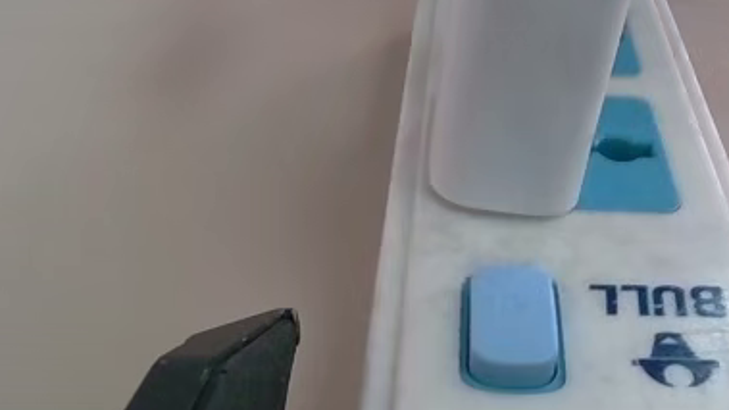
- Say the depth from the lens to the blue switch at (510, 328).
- 10 cm
